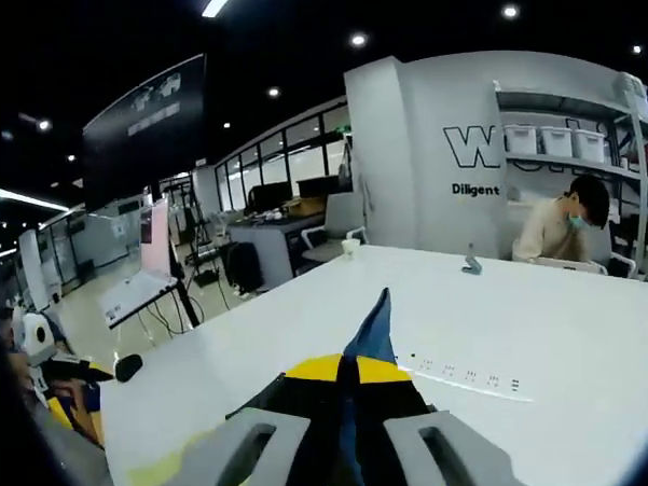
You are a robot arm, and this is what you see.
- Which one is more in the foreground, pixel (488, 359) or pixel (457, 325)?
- Pixel (488, 359)
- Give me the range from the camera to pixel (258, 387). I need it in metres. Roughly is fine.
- 0.40 m
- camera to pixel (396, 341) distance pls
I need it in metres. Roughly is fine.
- 0.50 m
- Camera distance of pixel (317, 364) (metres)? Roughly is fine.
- 0.10 m
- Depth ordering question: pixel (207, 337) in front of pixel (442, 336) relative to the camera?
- Nope
